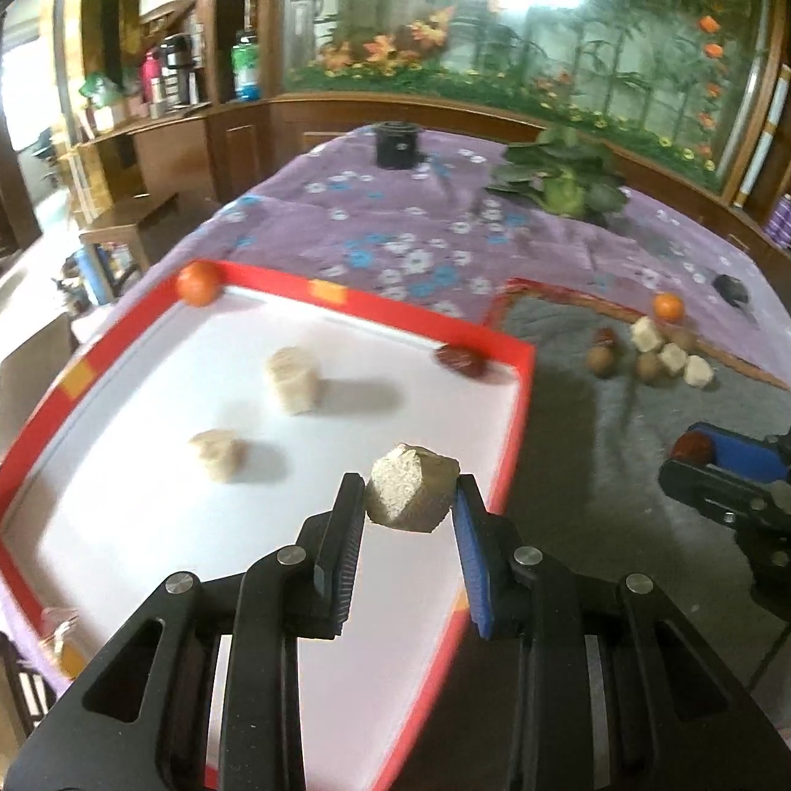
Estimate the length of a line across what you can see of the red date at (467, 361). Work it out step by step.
Real size: about 3.3 cm
Edge pixels: (438, 348), (488, 371)
Apparent size = sqrt((488 - 438)^2 + (371 - 348)^2) = 55 px
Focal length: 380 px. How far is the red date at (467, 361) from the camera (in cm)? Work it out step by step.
Depth = focal length * real size / apparent size = 380 * 3.3 / 55 = 22.8 cm
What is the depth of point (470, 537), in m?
0.089
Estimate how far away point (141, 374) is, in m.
0.202
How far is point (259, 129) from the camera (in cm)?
106.4
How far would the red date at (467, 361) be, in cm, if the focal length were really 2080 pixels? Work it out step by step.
Depth = focal length * real size / apparent size = 2080 * 3.3 / 55 = 124.8 cm
